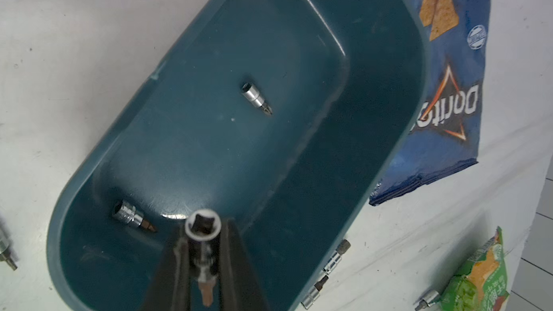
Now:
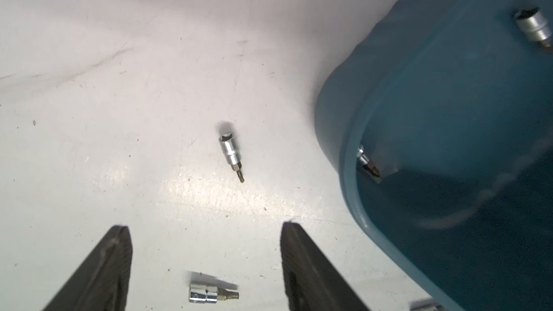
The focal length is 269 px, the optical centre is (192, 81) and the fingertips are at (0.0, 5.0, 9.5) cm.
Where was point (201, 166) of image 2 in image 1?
out of view
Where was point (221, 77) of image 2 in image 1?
out of view
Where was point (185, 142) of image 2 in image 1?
out of view
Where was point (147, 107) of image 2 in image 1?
out of view
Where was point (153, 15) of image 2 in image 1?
out of view
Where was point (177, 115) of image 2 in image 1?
out of view
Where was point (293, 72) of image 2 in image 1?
[61, 148]
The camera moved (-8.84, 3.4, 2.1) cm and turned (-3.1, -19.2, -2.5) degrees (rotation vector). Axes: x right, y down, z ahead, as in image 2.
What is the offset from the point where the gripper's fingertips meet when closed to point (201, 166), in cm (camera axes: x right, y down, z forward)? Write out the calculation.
Same point in image 1: out of view, so can't triangulate
Depth ≈ 18.5 cm
Right of the camera ≈ 0.6 cm
Down from the camera ≈ 5.5 cm
Offset = (right, down, depth) - fingertips = (0.6, 5.5, 18.5) - (0.0, 5.0, 9.5) = (0.6, 0.5, 9.0) cm
Between the fingers? no
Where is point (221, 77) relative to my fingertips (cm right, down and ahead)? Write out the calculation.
Same point in image 1: out of view, so can't triangulate
Depth ≈ 17.2 cm
Right of the camera = (x - centre x) × depth / focal length = (221 - 192) × 17.2 / 269 = 1.9 cm
Down from the camera = (y - centre y) × depth / focal length = (77 - 81) × 17.2 / 269 = -0.3 cm
Offset = (right, down, depth) - fingertips = (1.9, -0.3, 17.2) - (0.0, 5.0, 9.5) = (1.9, -5.3, 7.7) cm
Between the fingers? no
